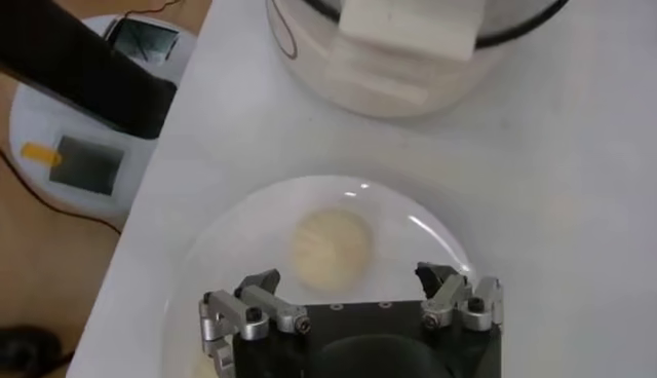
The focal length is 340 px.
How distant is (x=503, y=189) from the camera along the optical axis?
391 mm

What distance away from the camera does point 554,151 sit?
40.8 centimetres

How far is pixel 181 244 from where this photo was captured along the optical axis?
34.3 centimetres

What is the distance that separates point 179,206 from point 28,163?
77.5 cm

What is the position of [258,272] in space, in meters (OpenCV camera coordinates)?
(-0.073, 0.077, 0.338)

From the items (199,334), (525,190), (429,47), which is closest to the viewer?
(429,47)

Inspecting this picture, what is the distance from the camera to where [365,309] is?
159 mm

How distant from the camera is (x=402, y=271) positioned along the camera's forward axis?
0.351 m

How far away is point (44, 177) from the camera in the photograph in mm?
832

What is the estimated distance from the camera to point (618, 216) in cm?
39.5

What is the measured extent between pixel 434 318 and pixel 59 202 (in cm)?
123.8

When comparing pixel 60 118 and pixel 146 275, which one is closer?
pixel 146 275

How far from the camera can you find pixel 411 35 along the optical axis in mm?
198

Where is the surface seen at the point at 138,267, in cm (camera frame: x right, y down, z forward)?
(-19.2, 7.2, 33.4)

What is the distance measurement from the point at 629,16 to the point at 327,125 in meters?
0.444

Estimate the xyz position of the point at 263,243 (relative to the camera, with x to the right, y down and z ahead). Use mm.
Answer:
(-68, 49, 340)

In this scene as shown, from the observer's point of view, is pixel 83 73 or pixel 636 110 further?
pixel 83 73

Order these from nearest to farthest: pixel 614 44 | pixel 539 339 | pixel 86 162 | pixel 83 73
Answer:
1. pixel 539 339
2. pixel 614 44
3. pixel 83 73
4. pixel 86 162

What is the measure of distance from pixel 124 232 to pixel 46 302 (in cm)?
94.0

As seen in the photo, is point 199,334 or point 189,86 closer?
point 199,334

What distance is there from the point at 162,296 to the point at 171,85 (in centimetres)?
76.9

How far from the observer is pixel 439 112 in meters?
0.407

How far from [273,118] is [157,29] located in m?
0.827
